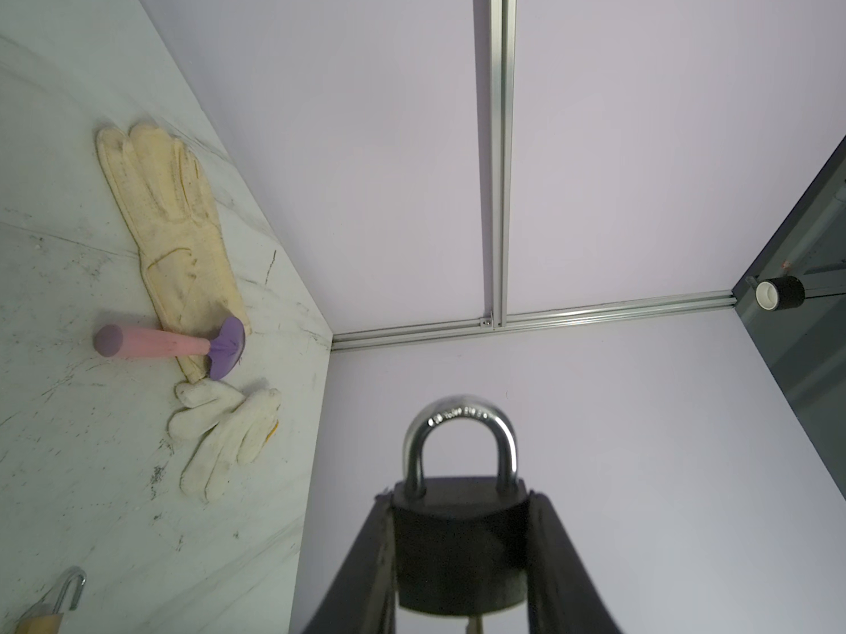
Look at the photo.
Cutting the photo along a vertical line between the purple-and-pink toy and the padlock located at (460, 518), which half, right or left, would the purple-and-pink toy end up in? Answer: Left.
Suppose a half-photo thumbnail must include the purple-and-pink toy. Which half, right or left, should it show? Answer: Left.
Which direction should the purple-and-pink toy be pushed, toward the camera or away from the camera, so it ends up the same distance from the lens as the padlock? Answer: Toward the camera.
